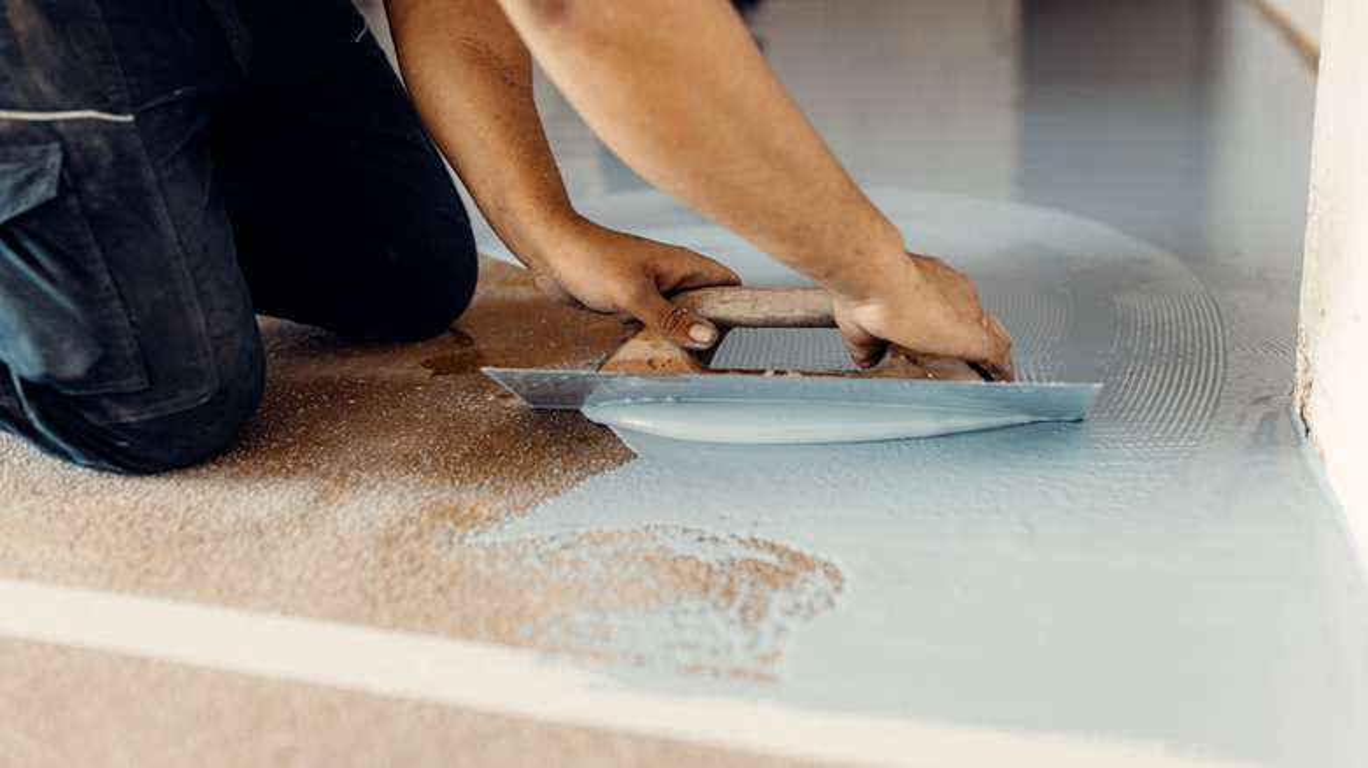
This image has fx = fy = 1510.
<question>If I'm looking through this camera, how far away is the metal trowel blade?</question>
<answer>1018 mm.</answer>
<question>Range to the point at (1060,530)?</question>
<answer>898 mm.</answer>
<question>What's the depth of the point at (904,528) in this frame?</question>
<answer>910 mm.</answer>
